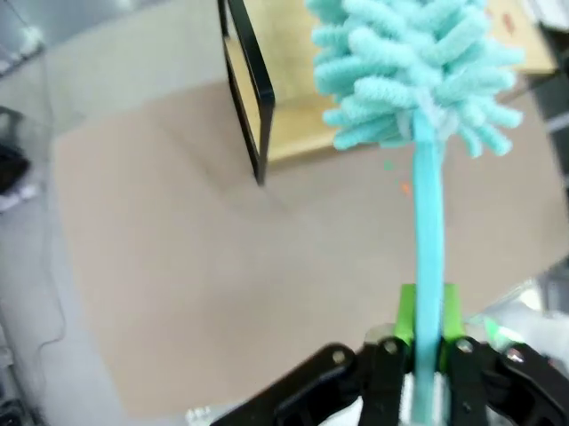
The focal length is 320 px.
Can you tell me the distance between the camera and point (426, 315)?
0.11 meters

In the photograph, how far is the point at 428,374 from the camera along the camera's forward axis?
0.345ft

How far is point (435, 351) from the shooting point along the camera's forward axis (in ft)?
0.34
